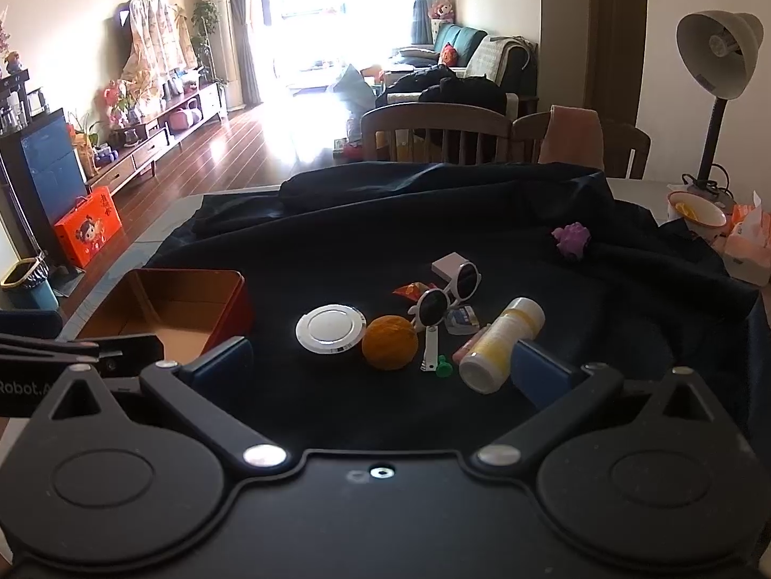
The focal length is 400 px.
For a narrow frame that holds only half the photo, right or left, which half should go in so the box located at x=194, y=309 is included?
left

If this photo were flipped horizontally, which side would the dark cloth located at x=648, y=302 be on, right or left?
left

